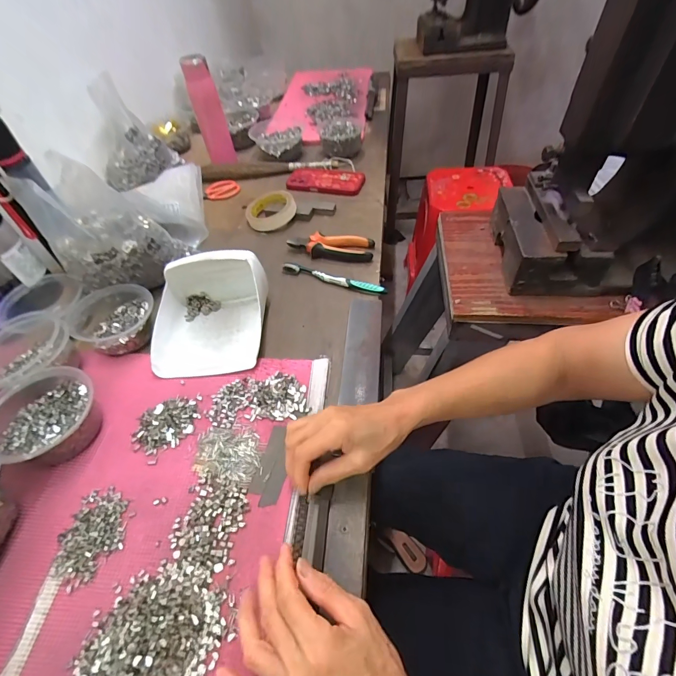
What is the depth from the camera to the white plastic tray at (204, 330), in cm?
51.6
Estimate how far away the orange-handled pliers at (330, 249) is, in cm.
65.0
